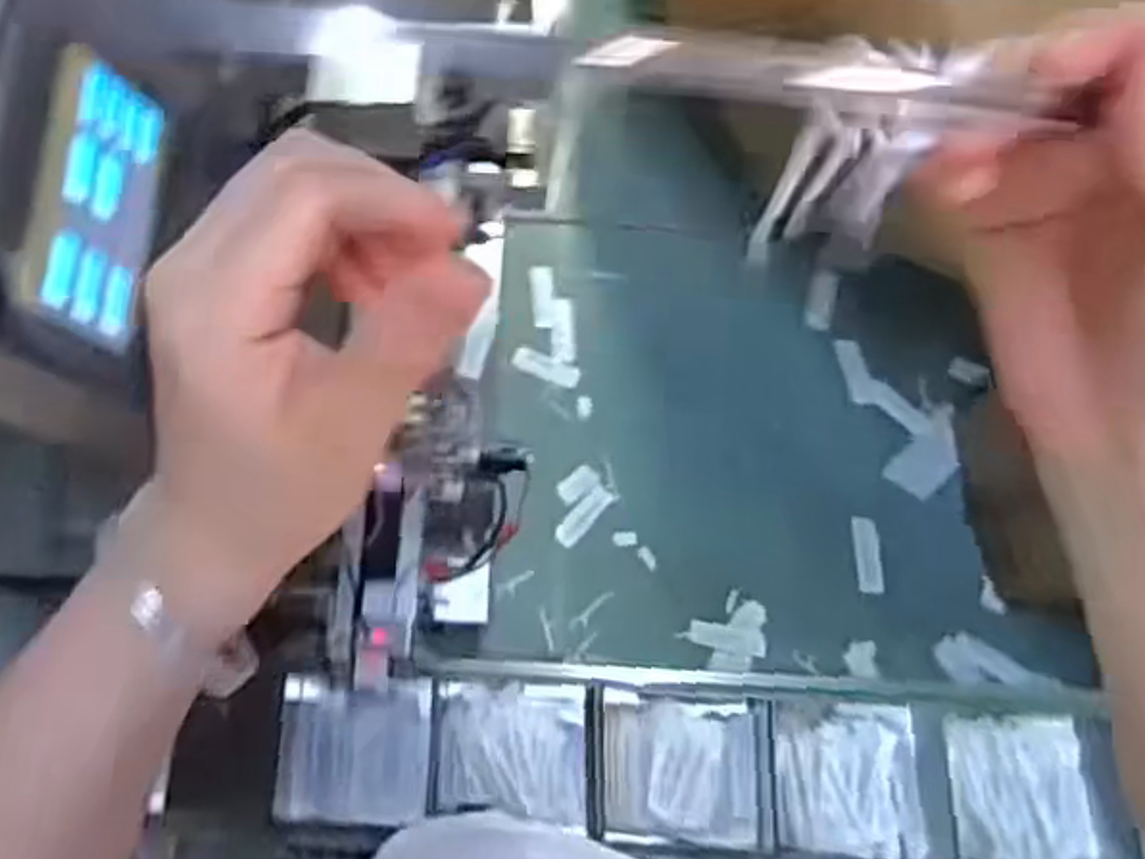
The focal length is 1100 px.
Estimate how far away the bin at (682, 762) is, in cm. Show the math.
Edges: (682, 698), (682, 847)
Real size ~ 14.0 cm
Size in the image = 847 - 698 = 149 px
Distance from the camera = focal length * real size / size in the image = 1100 * 14.0 / 149 = 103.4 cm
